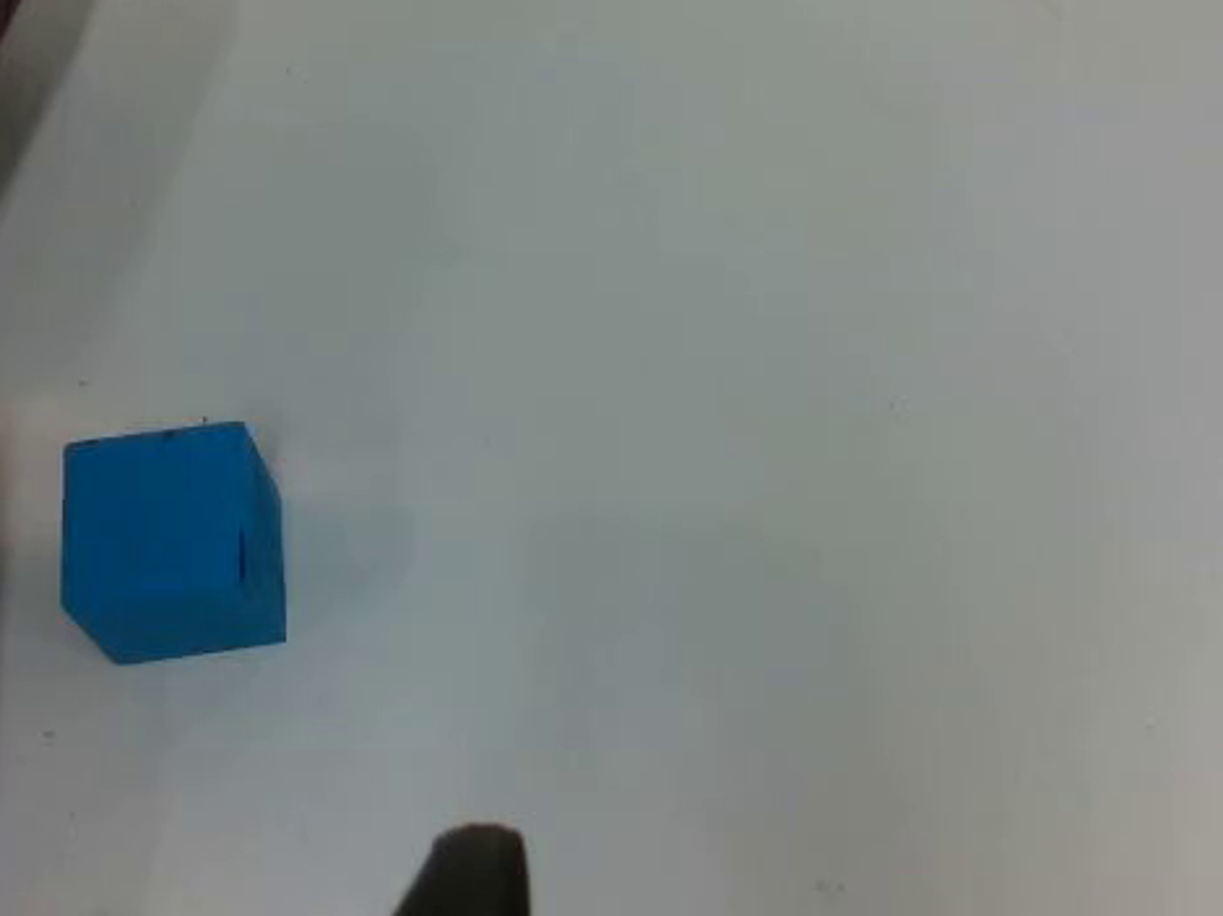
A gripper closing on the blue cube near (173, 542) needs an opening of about 6 cm.
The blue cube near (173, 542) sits 42 cm from the camera.
